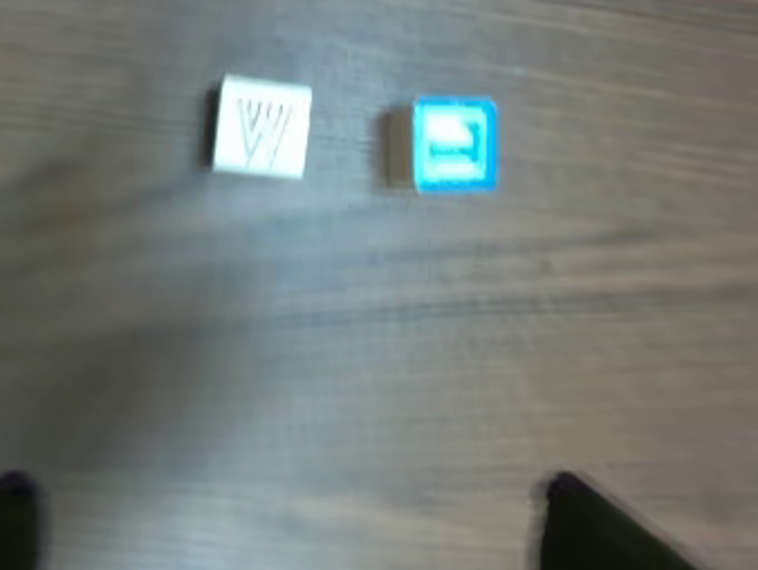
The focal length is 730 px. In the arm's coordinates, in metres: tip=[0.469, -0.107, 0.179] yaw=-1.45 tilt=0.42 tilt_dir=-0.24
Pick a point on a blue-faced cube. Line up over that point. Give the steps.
Blue-faced cube: at (447, 133)
Going straight down, the gripper lands at: (201, 314)
Offset right in the picture ≈ 0.083 m
Offset up in the picture ≈ 0.067 m
Picture right, in the arm's axes = (cos(yaw), sin(yaw)) = (cos(-1.45), sin(-1.45)) = (0.121, -0.993)
Picture up, in the arm's axes = (-sin(yaw), cos(yaw)) = (0.993, 0.121)
Move = offset right × picture right + offset up × picture up = 0.083 × (0.121, -0.993) + 0.067 × (0.993, 0.121) = (0.077, -0.074) m
New position = tip + move = (0.469, -0.107) + (0.077, -0.074) = (0.546, -0.181) m
Length of the move = √(0.077² + (-0.074)²) = 0.107 m
Lined up before the move (within 0.02 m)? 0.107 ≥ 0.02, so no
